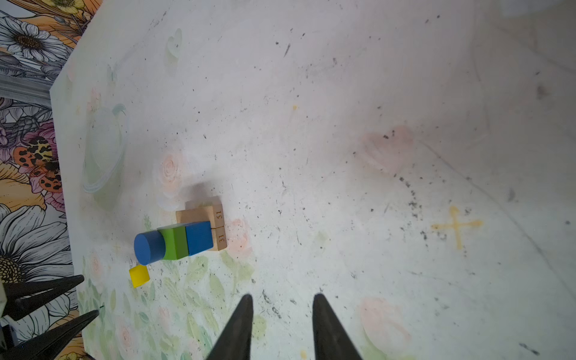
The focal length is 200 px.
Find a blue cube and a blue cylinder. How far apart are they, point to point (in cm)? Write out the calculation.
Blue cube: at (199, 231), depth ≈ 22.3 cm
Blue cylinder: at (148, 241), depth ≈ 19.6 cm
Offset in the image plane ≈ 3.7 cm
Depth offset = 22.3 - 19.6 = 2.7 cm
Total distance = √(offset in the image plane² + depth offset²) = √(3.7² + 2.7²) = 4.6 cm
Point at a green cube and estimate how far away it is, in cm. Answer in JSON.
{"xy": [172, 233], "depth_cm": 20.0}
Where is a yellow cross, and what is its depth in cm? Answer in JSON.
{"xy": [454, 211], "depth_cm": 13.4}
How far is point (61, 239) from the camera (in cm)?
58.6
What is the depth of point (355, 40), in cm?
15.8
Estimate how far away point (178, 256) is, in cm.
20.2
